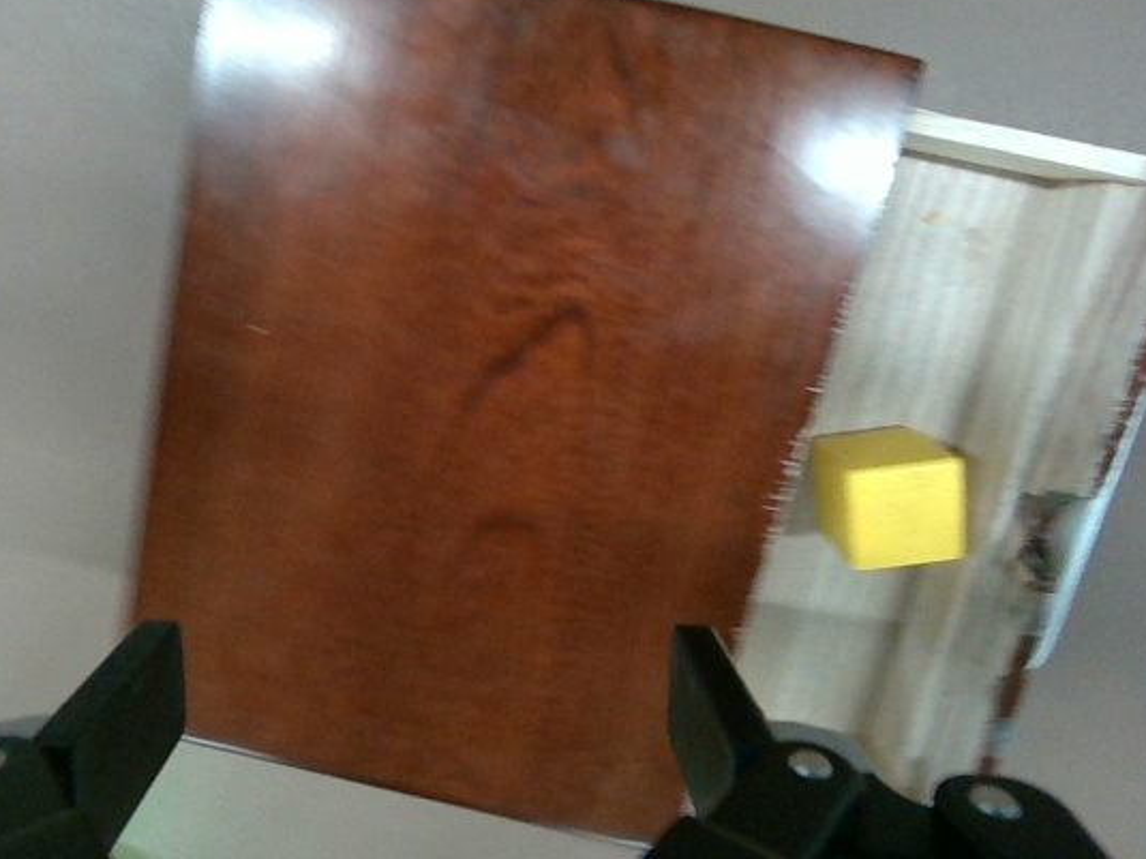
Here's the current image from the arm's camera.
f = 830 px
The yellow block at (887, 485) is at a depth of 36.4 centimeters.
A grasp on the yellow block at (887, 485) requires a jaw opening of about 6.5 centimeters.
